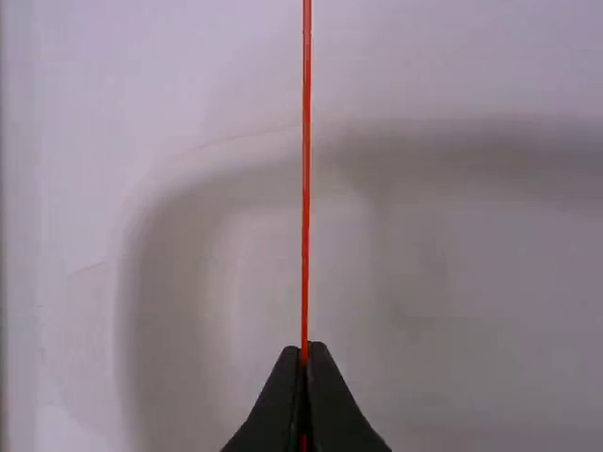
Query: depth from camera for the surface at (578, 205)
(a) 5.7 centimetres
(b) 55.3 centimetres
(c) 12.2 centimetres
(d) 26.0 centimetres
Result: (c) 12.2 centimetres
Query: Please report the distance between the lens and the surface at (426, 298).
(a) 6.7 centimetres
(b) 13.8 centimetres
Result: (b) 13.8 centimetres
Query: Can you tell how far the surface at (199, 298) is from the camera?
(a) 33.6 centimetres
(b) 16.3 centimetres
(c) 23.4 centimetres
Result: (b) 16.3 centimetres
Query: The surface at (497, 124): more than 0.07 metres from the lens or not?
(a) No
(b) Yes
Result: (b) Yes
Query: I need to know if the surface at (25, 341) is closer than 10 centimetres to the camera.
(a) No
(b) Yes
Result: (a) No
